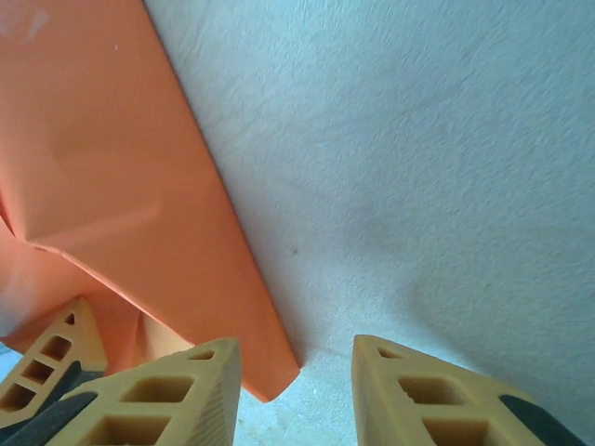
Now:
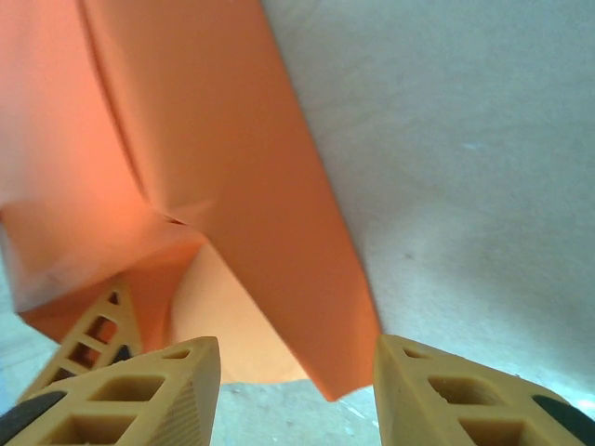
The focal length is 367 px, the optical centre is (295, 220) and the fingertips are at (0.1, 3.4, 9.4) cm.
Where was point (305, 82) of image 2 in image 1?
[200, 103]
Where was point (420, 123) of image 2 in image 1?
[283, 127]
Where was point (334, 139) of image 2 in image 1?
[226, 152]
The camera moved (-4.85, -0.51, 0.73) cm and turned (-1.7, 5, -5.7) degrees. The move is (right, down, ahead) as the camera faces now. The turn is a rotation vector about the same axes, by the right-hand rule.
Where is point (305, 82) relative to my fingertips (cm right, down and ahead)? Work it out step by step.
Match in image 1: (200, 103)
Lens distortion: small
Without the rotation = (200, 103) rotated by (1.7, -5, 5.7) degrees = (177, 77)
Shift in x = 177 - 305 = -128 px
Pixels from centre = 177 - 295 = -118 px
Depth = (focal length · move right - pixels from centre · move ahead) / shift = (367 · (-4.85) - (-118) · 0.73) / (-128) = (-1779.95 - (-86.14)) / (-128) = -1693.81 / (-128) = 13.2 cm
Right of the camera = (x - centre x) · depth / focal length = (305 - 295) · 13.2 / 367 = 0.4 cm
Down from the camera = (y - centre y) · depth / focal length = (82 - 220) · 13.2 / 367 = -5.0 cm
Offset = (right, down, depth) - fingertips = (0.4, -5.0, 13.2) - (0.1, 3.4, 9.4) = (0.3, -8.4, 3.8) cm
If I closed now, would that point be between the fingertips? no
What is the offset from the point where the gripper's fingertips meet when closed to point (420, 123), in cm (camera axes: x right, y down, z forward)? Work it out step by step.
Match in image 1: (283, 127)
Lens distortion: small
Without the rotation = (283, 127) rotated by (1.7, -5, 5.7) degrees = (261, 112)
Shift in x = 261 - 420 = -159 px
Pixels from centre = 261 - 295 = -34 px
Depth = (focal length · move right - pixels from centre · move ahead) / shift = (367 · (-4.85) - (-34) · 0.73) / (-159) = (-1779.95 - (-24.82)) / (-159) = -1755.13 / (-159) = 11.0 cm
Right of the camera = (x - centre x) · depth / focal length = (420 - 295) · 11.0 / 367 = 3.7 cm
Down from the camera = (y - centre y) · depth / focal length = (123 - 220) · 11.0 / 367 = -2.9 cm
Offset = (right, down, depth) - fingertips = (3.7, -2.9, 11.0) - (0.1, 3.4, 9.4) = (3.6, -6.3, 1.6) cm
If I closed now, would that point be between the fingertips? no
